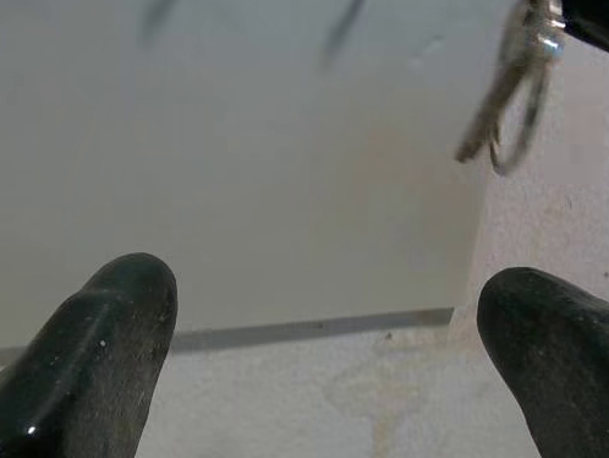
### Could you check if the spot at pixel (356, 142) is closer to the camera than 9.7 cm?
No.

### Judge whether the spot at pixel (321, 354) lies more than 17 cm away from the camera.
Yes.

### What's the camera depth reading for the spot at pixel (546, 325)? Reply in plain English.
Maybe 8.0 cm.

### Compare the depth of the spot at pixel (237, 47) and the spot at pixel (307, 437). Which is farther? Reply in plain English.
It's the spot at pixel (307, 437).

### Measure the spot at pixel (321, 354) to the spot at pixel (307, 437), straight line. Reply in plain English.
Roughly 4.8 cm.

### how far away is the spot at pixel (257, 71) from the camera in this shot
Reply in plain English.
Depth: 17.4 cm.

